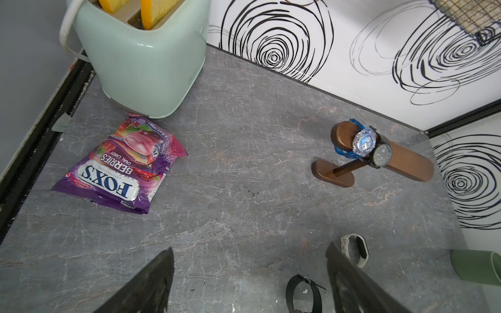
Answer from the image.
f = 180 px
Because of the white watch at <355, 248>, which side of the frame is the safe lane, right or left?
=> Left.
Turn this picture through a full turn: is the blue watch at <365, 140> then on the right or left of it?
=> Right.
